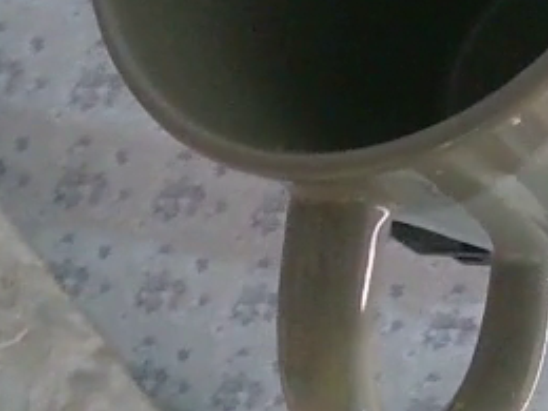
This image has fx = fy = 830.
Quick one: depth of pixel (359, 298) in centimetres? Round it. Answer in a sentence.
In camera coordinates, pixel (359, 298) has a depth of 10 centimeters.
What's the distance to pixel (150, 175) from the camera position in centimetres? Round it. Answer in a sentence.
Judging by eye, pixel (150, 175) is 74 centimeters from the camera.
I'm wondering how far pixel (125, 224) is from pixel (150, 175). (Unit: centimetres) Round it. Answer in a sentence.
A straight line from pixel (150, 175) to pixel (125, 224) would be 5 centimeters long.
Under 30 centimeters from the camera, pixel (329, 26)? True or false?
True
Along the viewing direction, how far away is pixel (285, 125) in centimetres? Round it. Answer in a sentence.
The camera is separated from pixel (285, 125) by 13 centimeters.
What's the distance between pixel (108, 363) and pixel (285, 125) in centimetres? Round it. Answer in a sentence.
distance from pixel (108, 363) to pixel (285, 125) is roughly 58 centimeters
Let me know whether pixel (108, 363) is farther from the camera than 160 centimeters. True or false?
False
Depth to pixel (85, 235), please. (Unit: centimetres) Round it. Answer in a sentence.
Pixel (85, 235) appears at a camera distance of 76 centimeters.
